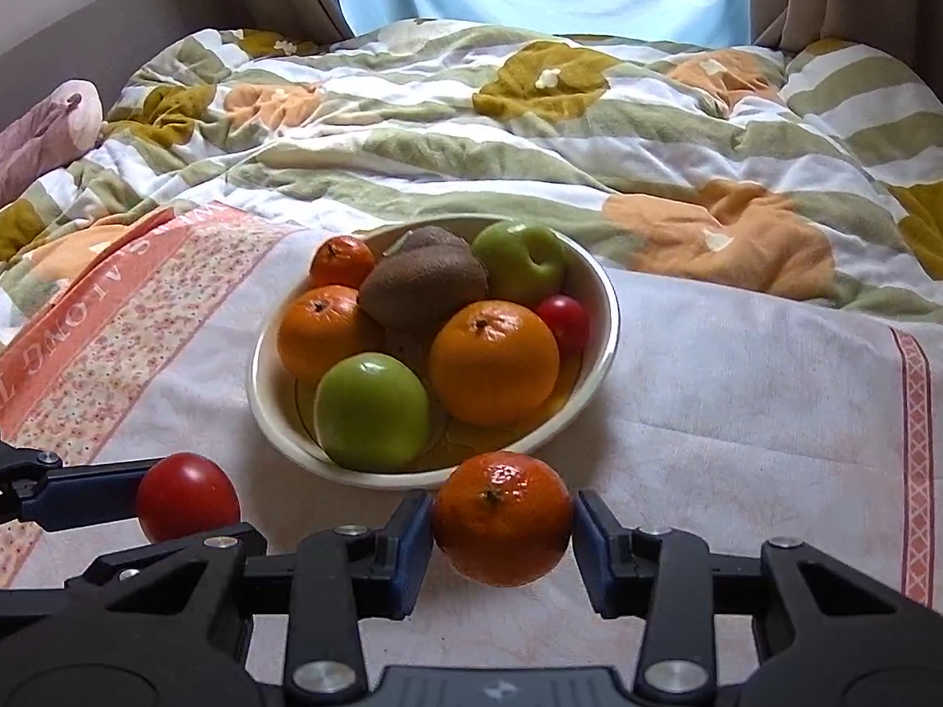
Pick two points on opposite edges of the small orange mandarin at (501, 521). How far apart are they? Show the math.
Real span: about 3.1 cm
Edge pixels: (490, 585), (514, 454)
Apparent span = sqrt((514 - 490)^2 + (585 - 454)^2) = 133 px
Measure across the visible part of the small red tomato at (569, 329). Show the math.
Real span: about 3.4 cm
Edge pixels: (553, 294), (582, 356)
Apparent span = sqrt((582 - 553)^2 + (356 - 294)^2) = 68 px
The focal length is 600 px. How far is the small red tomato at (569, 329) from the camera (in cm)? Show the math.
Distance = focal length * real span / apparent span = 600 * 3.4 / 68 = 30.0 cm
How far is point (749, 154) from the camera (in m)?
0.724
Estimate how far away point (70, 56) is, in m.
1.032
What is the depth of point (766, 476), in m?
0.255
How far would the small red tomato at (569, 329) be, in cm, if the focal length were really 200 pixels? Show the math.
Distance = focal length * real span / apparent span = 200 * 3.4 / 68 = 10.0 cm
